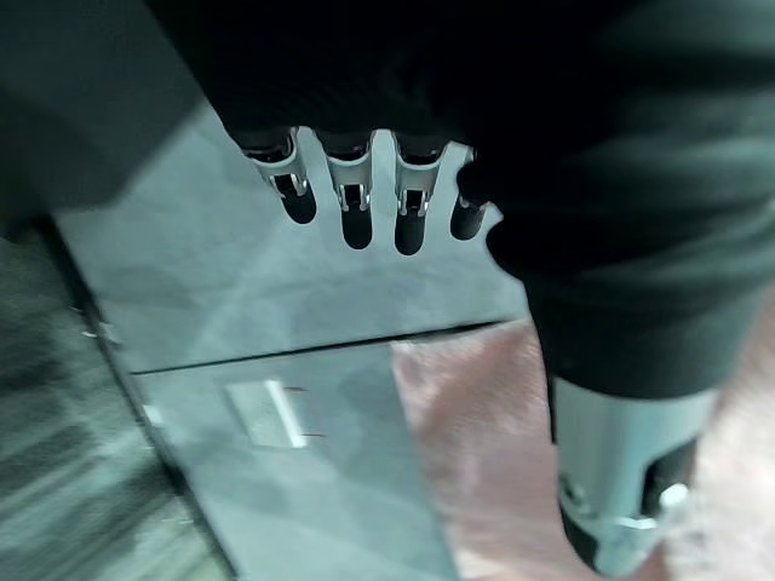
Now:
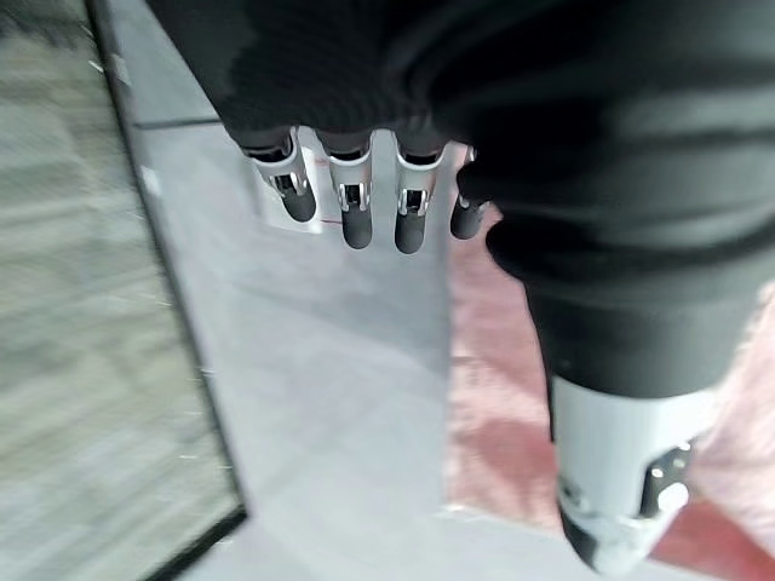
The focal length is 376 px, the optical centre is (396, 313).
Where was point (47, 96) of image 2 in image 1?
[50, 373]
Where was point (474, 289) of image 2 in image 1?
[465, 484]
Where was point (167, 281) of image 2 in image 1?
[181, 503]
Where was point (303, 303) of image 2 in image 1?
[312, 507]
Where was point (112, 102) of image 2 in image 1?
[109, 356]
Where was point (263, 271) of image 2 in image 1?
[267, 482]
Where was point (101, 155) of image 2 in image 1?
[104, 406]
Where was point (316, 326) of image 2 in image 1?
[331, 528]
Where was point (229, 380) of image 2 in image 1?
out of view
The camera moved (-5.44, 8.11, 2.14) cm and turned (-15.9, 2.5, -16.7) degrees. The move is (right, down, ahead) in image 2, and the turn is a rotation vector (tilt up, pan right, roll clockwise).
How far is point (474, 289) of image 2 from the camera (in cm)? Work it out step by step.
In image 1: (465, 484)
Lens distortion: small
With the camera's turn undone = (465, 484) rotated by (15.9, -2.5, 16.7) degrees = (410, 379)
Parallax in y = 379 - 289 = 90 px
Pixels from centre = 379 - 313 = 66 px
Depth = (focal length * move down - pixels from centre * move ahead) / parallax = (376 * 8.11 - 66 * 2.14) / 90 = (3049.36 - 141.24) / 90 = 2908.12 / 90 = 32.3 cm
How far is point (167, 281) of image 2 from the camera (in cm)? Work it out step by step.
In image 1: (181, 503)
Lens distortion: small
With the camera's turn undone = (181, 503) rotated by (15.9, -2.5, 16.7) degrees = (146, 324)
Parallax in y = 324 - 281 = 43 px
Pixels from centre = 324 - 313 = 11 px
Depth = (focal length * move down - pixels from centre * move ahead) / parallax = (376 * 8.11 - 11 * 2.14) / 43 = (3049.36 - 23.54) / 43 = 3025.82 / 43 = 70.4 cm
